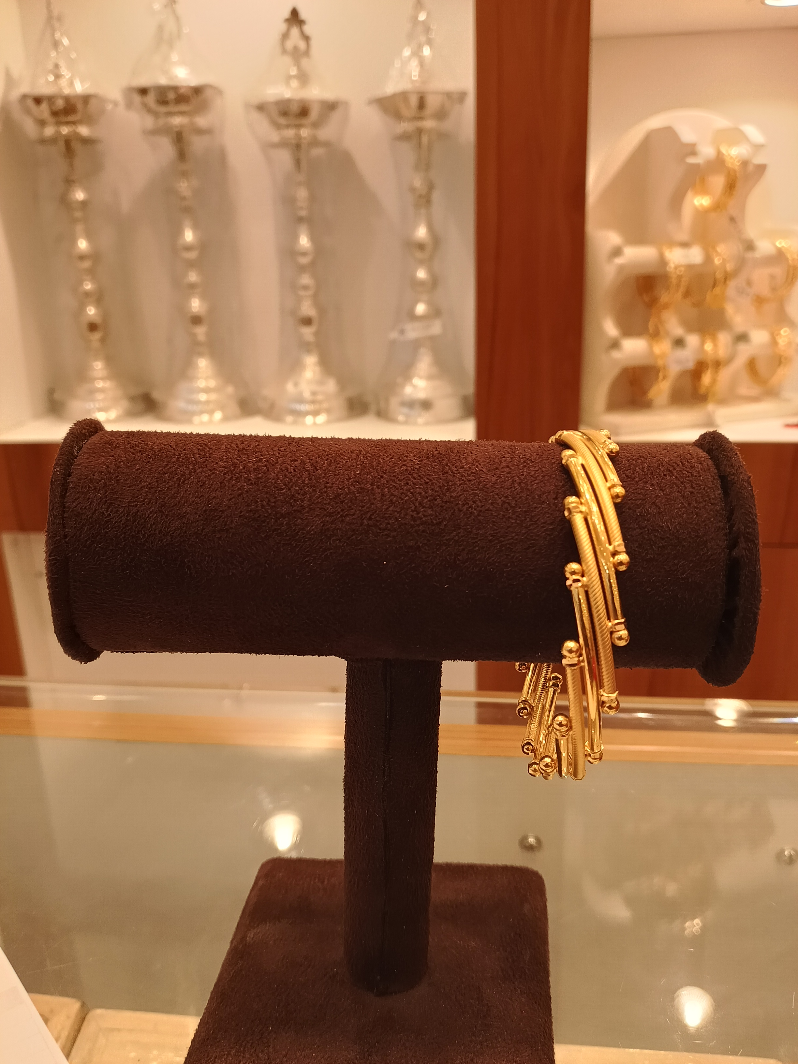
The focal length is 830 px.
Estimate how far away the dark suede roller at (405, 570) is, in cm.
17.8
